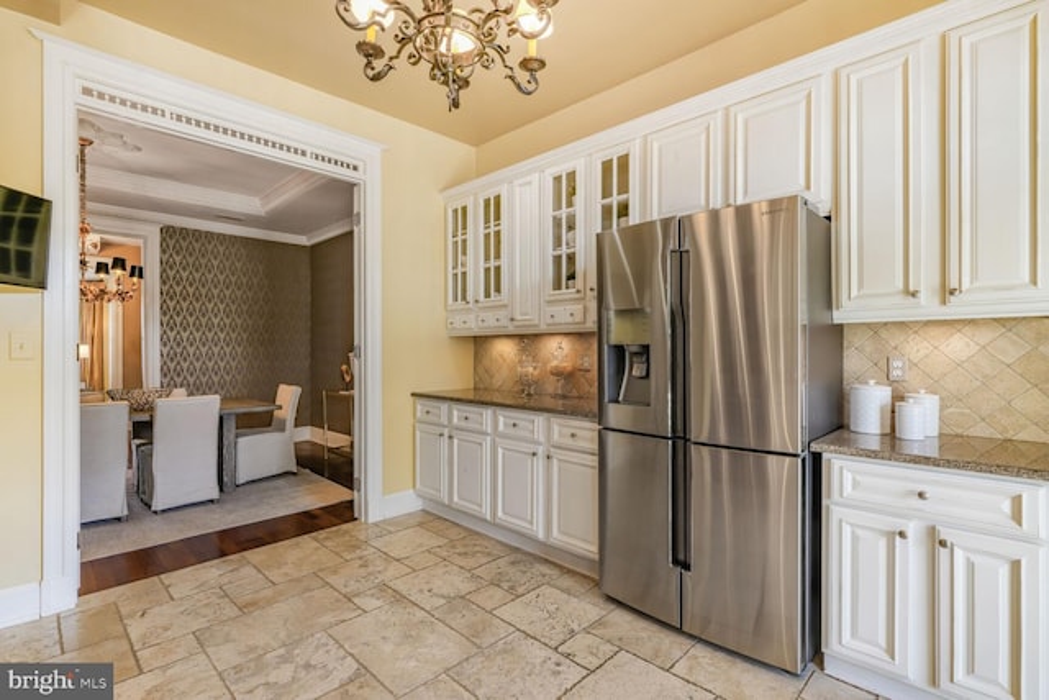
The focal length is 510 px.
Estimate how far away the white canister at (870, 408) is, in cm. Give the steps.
Endpoints: (870, 380), (870, 434)
True span ≈ 23.2 cm
Apparent span = 434 - 380 = 54 px
Distance from the camera = focal length * true span / apparent span = 510 * 23.2 / 54 = 219.1 cm
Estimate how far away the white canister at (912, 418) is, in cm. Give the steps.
Endpoints: (909, 400), (909, 440)
True span ≈ 16.1 cm
Apparent span = 440 - 400 = 40 px
Distance from the camera = focal length * true span / apparent span = 510 * 16.1 / 40 = 205.3 cm
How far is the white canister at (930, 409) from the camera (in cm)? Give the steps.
Endpoints: (914, 392), (938, 436)
True span ≈ 21.0 cm
Apparent span = sqrt((938 - 914)^2 + (436 - 392)^2) = 50 px
Distance from the camera = focal length * true span / apparent span = 510 * 21.0 / 50 = 214.2 cm
